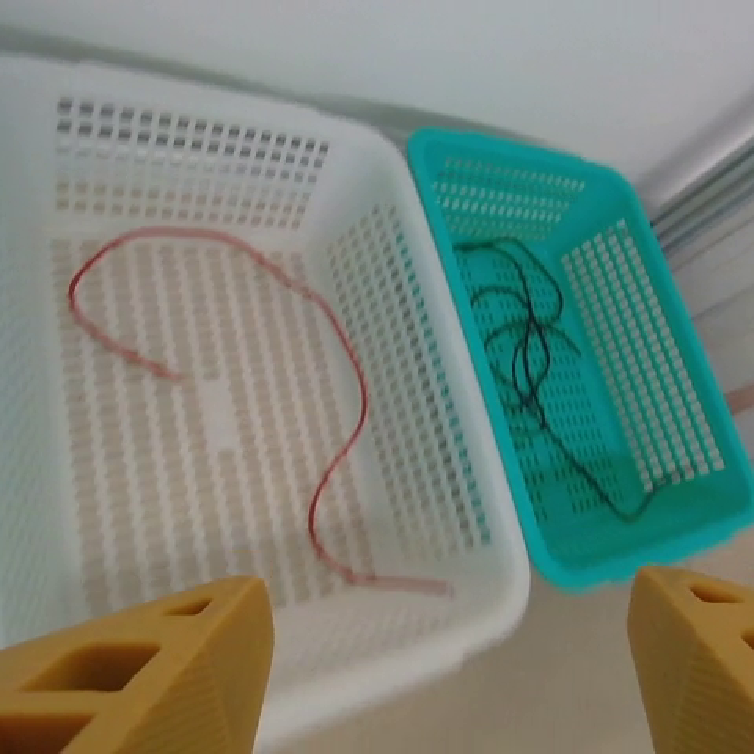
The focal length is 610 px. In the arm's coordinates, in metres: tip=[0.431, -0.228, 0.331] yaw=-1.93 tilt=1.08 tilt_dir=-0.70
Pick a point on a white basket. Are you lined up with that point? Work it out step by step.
White basket: pixel (462, 621)
Where the gripper would land if lowered straight down: (134, 683)
Offset right in the picture ≈ 0.144 m
Offset up in the picture ≈ 0.032 m
Picture right, in the arm's axes = (cos(yaw), sin(yaw)) = (cos(-1.93), sin(-1.93)) = (-0.352, -0.936)
Picture up, in the arm's axes = (-sin(yaw), cos(yaw)) = (0.936, -0.352)
Move = offset right × picture right + offset up × picture up = 0.144 × (-0.352, -0.936) + 0.032 × (0.936, -0.352) = (-0.021, -0.146) m
Goal = tip + move = (0.431, -0.228) + (-0.021, -0.146) = (0.410, -0.374) m
Distance to move = √((-0.021)² + (-0.146)²) = 0.148 m
Lined up (within 0.02 m)? 0.148 ≥ 0.02, so no
